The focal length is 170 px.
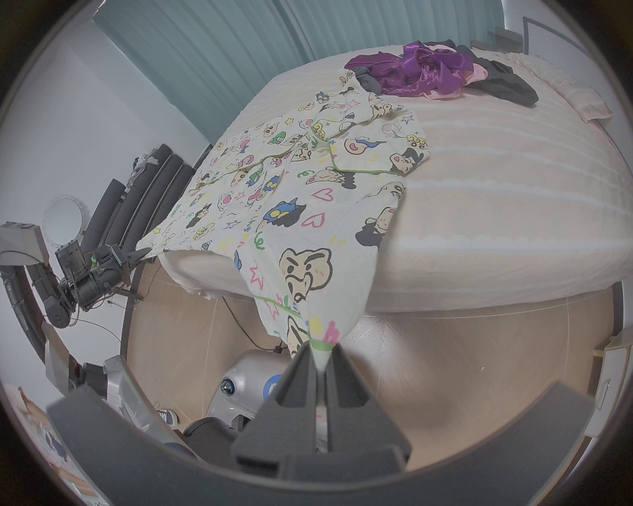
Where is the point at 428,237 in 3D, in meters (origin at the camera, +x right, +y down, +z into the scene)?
(0.120, -0.017, 0.161)

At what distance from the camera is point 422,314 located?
47.7cm

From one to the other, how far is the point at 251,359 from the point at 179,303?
0.935 metres

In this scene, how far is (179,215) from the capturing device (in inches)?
13.13

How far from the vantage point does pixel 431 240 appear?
0.160m

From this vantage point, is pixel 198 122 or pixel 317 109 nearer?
pixel 317 109

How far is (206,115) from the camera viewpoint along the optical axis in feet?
4.637

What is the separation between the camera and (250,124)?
19.72 inches

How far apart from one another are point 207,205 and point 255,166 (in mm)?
122

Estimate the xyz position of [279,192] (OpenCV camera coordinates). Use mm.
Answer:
(-45, -76, 202)

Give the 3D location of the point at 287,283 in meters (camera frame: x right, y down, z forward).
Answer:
(-0.019, 0.021, 0.114)

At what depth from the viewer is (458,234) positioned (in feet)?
0.490

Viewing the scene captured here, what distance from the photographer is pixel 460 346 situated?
39.1 cm

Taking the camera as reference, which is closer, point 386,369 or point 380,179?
point 380,179

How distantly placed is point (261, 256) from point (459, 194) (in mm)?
230

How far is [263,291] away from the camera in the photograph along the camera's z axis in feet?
0.457

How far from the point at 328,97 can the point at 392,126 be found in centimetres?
25.9

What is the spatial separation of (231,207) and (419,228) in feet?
0.877

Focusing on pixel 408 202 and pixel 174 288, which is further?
pixel 174 288

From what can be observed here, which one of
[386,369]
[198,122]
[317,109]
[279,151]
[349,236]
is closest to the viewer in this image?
[349,236]

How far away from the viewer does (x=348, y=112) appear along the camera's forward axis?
0.871ft

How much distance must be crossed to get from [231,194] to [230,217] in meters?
0.077

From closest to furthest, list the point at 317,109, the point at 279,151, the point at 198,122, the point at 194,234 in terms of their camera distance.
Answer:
the point at 194,234 < the point at 279,151 < the point at 317,109 < the point at 198,122
